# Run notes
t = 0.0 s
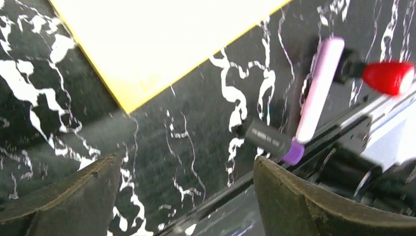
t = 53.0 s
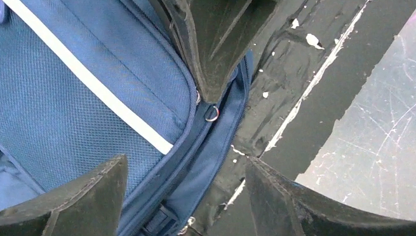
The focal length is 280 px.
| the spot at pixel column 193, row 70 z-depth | 17.6 cm |
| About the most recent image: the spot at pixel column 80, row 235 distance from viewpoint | 8.2 cm |
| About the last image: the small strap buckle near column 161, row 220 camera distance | 26.9 cm |
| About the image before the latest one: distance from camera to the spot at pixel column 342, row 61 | 30.4 cm |
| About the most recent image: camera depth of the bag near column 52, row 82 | 20.8 cm |
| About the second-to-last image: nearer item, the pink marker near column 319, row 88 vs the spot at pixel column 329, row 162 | The pink marker near column 319, row 88 |
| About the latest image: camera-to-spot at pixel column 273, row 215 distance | 10.0 cm |
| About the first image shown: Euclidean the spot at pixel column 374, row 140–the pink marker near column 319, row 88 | 25.4 cm |
